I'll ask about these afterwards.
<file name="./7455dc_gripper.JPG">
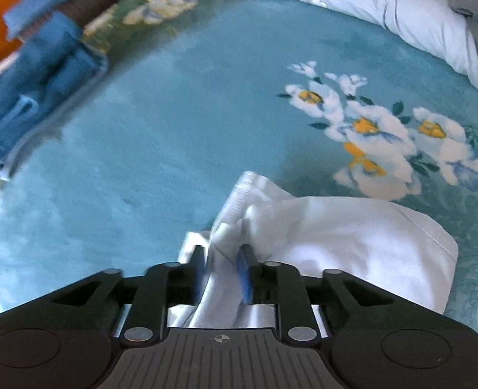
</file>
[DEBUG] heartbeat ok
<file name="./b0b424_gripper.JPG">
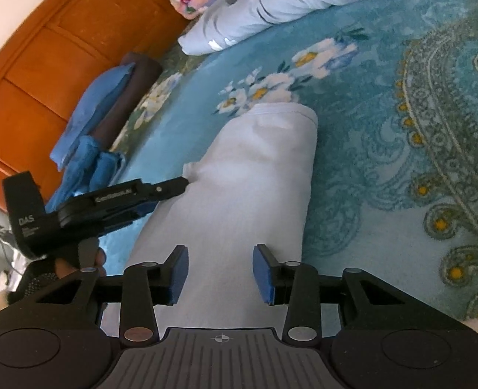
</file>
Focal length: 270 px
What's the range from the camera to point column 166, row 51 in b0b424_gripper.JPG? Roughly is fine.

approximately 997 mm

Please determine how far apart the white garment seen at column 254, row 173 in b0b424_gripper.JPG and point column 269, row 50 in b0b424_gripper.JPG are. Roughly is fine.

approximately 297 mm

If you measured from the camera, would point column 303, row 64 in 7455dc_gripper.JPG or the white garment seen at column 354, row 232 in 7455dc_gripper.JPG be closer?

the white garment seen at column 354, row 232 in 7455dc_gripper.JPG

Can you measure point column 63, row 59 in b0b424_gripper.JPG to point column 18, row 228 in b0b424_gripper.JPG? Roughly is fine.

approximately 954 mm

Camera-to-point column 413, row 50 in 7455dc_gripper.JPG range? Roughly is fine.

approximately 274 mm

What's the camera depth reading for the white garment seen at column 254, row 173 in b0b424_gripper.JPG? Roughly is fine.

approximately 182 mm

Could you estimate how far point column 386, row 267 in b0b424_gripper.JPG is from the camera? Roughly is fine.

approximately 132 mm

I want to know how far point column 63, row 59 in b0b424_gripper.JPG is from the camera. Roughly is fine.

approximately 808 mm

